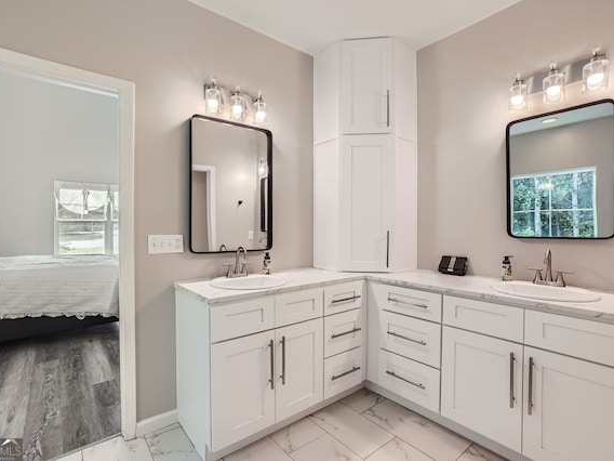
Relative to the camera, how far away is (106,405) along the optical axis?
2.06m

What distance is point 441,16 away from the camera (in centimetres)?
219

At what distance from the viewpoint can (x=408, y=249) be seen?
8.24ft

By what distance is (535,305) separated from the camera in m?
1.49

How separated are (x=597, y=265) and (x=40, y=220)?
667 centimetres

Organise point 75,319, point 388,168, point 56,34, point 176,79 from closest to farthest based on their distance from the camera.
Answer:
point 56,34 → point 176,79 → point 388,168 → point 75,319

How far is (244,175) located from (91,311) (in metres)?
2.38

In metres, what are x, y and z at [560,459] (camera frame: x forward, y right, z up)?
(1.42, 1.16, -1.05)

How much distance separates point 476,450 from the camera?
1.69 meters

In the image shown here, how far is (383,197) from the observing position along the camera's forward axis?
2416mm

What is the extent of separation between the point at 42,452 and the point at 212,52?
8.49ft

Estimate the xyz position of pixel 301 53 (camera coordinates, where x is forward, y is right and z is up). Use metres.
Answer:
(2.59, -0.05, 1.50)

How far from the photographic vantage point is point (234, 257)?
7.26 feet

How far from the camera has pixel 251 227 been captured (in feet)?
7.47

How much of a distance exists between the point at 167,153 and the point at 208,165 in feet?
0.86

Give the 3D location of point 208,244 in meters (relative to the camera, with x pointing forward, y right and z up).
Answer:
(2.06, -0.67, -0.09)

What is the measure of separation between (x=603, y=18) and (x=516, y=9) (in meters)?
0.51

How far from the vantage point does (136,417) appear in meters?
1.77

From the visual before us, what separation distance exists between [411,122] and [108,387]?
10.4ft

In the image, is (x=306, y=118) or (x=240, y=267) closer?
(x=240, y=267)

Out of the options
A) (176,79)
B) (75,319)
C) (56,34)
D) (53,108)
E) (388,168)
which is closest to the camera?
(56,34)

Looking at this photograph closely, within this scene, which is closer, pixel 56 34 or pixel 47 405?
pixel 56 34
